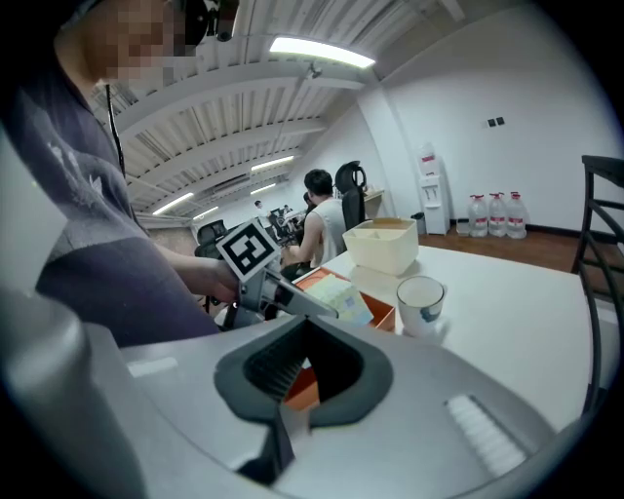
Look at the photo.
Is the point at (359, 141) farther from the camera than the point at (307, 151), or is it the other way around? point at (307, 151)
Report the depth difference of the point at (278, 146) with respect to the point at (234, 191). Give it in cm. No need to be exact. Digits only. -76
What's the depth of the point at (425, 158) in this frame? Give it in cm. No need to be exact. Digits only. 156
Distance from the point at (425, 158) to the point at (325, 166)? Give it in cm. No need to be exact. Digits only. 294
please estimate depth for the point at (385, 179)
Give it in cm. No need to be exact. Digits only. 260
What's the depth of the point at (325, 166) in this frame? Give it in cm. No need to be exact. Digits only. 400
